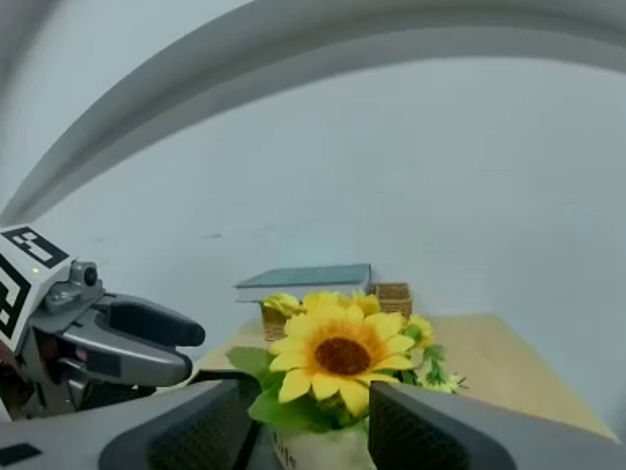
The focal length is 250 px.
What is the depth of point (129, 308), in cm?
21.3
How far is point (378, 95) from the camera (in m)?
0.487
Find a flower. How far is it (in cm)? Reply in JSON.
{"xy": [335, 348], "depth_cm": 15.2}
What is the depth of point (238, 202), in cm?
63.0
